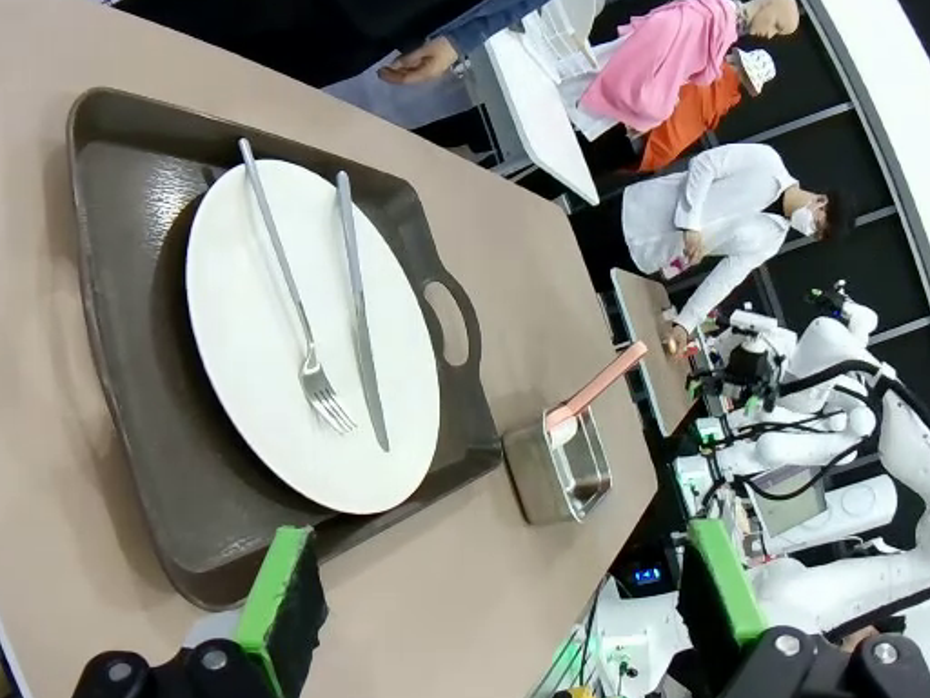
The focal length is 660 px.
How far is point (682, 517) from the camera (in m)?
2.140
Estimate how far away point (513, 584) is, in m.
0.604
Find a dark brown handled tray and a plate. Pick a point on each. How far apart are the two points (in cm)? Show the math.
Dark brown handled tray: pixel (149, 157), depth: about 36.0 cm
Plate: pixel (246, 324), depth: about 38.0 cm
Difference in the image plane: about 12.2 cm
Depth difference = 38.0 - 36.0 = 2.0 cm
Straight-line distance = sqrt(difference in the image plane^2 + depth difference^2) = sqrt(12.2^2 + 2.0^2) = 12.4 cm
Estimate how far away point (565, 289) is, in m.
1.103
